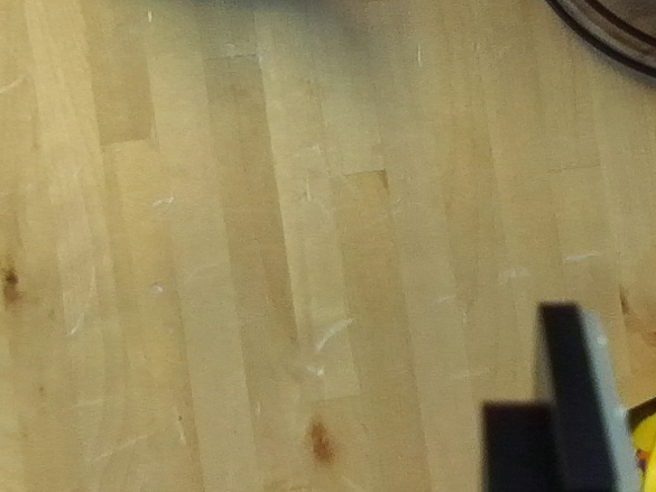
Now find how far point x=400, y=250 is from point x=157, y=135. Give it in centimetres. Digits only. 13.6
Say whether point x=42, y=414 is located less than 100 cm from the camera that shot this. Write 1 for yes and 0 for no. 1
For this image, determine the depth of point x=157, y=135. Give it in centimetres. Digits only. 61.5
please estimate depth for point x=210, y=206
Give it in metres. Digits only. 0.610
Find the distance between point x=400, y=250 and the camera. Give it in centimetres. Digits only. 60.5
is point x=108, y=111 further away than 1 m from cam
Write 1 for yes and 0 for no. 0
